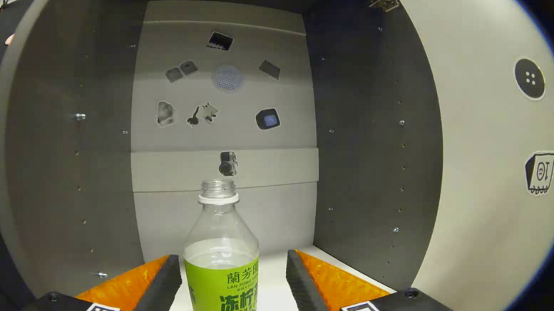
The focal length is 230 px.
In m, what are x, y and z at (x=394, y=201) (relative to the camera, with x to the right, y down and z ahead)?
(0.162, 0.069, 0.275)

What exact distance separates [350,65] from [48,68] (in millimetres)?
398

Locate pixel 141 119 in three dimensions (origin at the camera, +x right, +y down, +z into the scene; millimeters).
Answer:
(-220, -68, 323)

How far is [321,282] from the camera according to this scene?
0.108 m

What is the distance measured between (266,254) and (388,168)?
279 mm

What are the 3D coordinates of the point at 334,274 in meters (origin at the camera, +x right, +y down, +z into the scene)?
(0.038, 0.079, 0.116)

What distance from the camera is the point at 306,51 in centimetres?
45.3

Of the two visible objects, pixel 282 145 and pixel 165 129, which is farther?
pixel 282 145

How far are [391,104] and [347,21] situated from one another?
0.653 ft

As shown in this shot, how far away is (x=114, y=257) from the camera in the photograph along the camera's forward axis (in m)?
0.186

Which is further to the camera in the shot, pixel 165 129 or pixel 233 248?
pixel 165 129

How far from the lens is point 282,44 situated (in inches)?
17.10

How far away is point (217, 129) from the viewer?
370mm

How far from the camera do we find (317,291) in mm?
100

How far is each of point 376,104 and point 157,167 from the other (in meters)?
0.353

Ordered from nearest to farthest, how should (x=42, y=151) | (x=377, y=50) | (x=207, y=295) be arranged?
(x=42, y=151) → (x=207, y=295) → (x=377, y=50)

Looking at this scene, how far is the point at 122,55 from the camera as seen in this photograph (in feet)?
0.793

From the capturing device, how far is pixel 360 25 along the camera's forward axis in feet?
1.009

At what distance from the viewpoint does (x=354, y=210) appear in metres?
0.344

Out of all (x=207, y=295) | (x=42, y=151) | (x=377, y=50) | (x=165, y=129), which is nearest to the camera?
(x=42, y=151)

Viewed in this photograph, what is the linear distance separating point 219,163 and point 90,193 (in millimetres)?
221

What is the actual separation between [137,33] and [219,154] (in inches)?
11.82

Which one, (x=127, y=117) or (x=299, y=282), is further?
(x=127, y=117)
